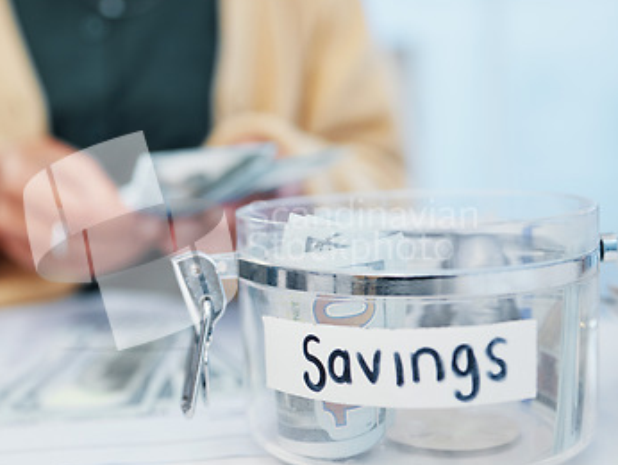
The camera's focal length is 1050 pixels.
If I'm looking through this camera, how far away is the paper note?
approximately 35.5 cm
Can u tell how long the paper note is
approximately 9.1 cm
